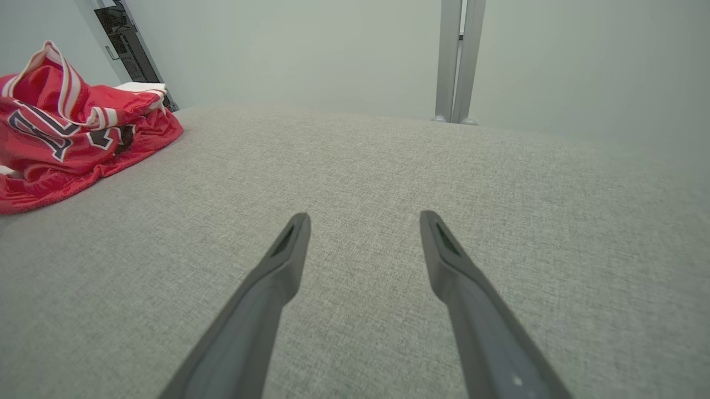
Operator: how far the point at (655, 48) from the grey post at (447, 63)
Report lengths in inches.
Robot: 12.9
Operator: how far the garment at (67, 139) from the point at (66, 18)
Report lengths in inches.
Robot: 24.4
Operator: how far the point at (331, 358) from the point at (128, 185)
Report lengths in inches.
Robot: 10.9
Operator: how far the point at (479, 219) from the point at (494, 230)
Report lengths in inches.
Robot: 0.5
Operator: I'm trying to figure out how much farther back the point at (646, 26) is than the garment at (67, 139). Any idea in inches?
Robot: 4.9
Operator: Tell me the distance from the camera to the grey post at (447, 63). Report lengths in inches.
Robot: 21.9
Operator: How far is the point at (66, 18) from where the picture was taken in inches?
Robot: 23.5
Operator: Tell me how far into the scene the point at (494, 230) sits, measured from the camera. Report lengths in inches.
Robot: 6.6
